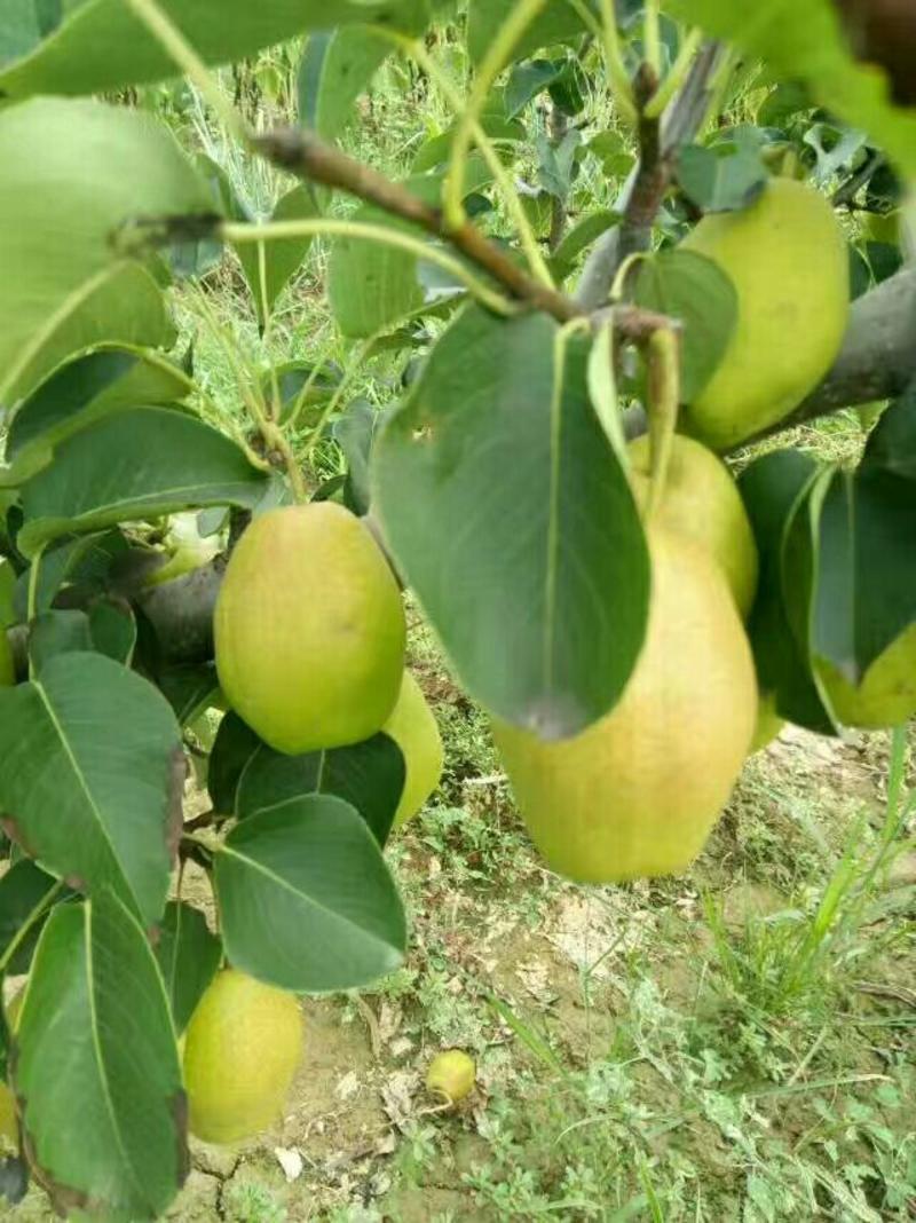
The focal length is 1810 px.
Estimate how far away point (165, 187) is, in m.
0.502
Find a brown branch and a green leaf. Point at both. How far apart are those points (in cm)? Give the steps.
Brown branch: pixel (409, 211), depth ≈ 44.3 cm
Green leaf: pixel (518, 523), depth ≈ 47.2 cm
Offset in the image plane ≈ 8.0 cm
Depth offset = 47.2 - 44.3 = 2.9 cm
Distance = sqrt(offset in the image plane^2 + depth offset^2) = sqrt(8.0^2 + 2.9^2) = 8.5 cm
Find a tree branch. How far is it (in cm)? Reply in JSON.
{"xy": [671, 140], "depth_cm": 56.7}
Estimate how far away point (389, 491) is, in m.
0.477
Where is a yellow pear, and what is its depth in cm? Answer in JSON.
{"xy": [648, 738], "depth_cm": 49.0}
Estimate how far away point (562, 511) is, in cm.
47.3
